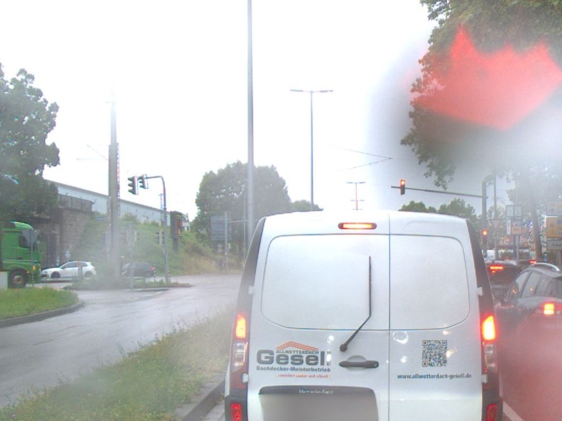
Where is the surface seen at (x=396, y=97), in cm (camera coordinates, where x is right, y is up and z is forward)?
(68, 64, 544)

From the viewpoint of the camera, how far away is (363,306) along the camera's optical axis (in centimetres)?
547

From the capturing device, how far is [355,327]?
544 centimetres

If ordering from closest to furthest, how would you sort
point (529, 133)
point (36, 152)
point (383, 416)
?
point (383, 416) < point (36, 152) < point (529, 133)

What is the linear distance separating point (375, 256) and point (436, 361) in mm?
696

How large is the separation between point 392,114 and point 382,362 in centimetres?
140

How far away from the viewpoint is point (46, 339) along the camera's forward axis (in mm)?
20239

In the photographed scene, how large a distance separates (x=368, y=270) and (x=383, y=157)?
65 cm

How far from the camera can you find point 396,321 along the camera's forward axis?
5.40 metres

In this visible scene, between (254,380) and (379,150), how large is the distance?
150 cm

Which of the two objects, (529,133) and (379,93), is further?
(529,133)

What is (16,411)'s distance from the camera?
882 centimetres

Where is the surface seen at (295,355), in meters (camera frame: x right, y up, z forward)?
(0.09, -0.82, 5.48)

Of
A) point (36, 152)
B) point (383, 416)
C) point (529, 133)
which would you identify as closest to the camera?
point (383, 416)

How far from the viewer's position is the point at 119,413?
767 cm

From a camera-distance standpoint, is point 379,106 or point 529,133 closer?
point 379,106

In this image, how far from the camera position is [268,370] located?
17.9ft

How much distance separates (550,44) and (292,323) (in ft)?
42.6

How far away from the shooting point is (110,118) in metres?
54.1

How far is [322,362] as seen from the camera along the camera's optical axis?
17.9 feet

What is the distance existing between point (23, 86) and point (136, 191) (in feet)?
94.8

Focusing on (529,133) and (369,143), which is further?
(529,133)

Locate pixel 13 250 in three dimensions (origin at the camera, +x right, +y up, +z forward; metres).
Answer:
(-15.11, -2.23, 54.45)
